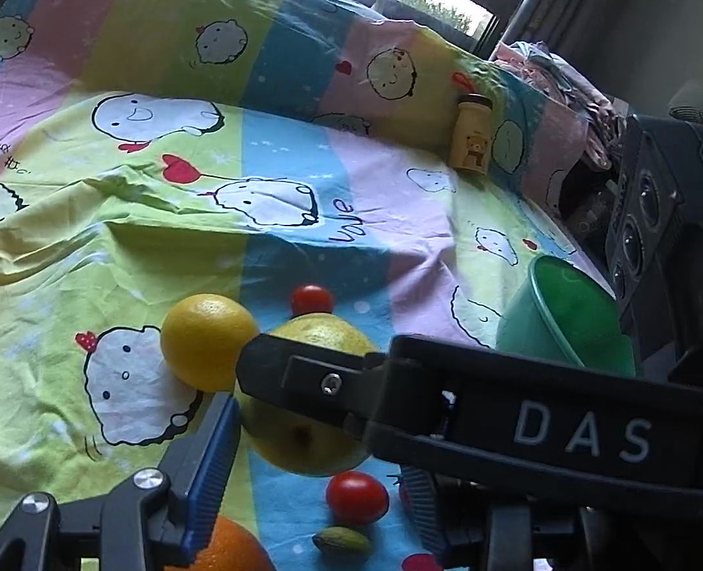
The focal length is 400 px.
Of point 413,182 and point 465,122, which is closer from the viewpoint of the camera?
point 413,182

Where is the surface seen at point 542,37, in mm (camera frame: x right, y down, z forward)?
(663, -845, 1045)

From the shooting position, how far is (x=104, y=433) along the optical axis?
0.510ft

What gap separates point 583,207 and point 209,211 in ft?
2.66

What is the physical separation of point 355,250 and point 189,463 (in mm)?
247

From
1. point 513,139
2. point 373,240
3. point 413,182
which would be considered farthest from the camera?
point 513,139

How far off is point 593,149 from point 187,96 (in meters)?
0.79

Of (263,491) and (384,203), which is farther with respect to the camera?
(384,203)

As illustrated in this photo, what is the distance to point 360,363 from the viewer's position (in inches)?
3.63

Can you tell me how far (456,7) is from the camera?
125.2 cm

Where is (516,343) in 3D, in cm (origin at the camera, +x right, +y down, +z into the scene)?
(12.6, 4.2, 28.2)

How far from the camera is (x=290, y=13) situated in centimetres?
50.0

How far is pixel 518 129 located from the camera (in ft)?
2.38

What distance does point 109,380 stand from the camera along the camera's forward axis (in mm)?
174

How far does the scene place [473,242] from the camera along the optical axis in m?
0.47

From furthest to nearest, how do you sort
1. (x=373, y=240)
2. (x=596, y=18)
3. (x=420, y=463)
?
(x=596, y=18), (x=373, y=240), (x=420, y=463)

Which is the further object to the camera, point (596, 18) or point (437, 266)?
point (596, 18)

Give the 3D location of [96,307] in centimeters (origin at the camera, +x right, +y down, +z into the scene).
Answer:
(-13.8, 1.1, 18.5)

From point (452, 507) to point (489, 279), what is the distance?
368 mm

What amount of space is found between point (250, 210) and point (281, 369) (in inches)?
9.04

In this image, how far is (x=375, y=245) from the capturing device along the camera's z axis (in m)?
0.33

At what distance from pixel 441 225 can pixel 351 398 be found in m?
0.36

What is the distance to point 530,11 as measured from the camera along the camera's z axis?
999 millimetres
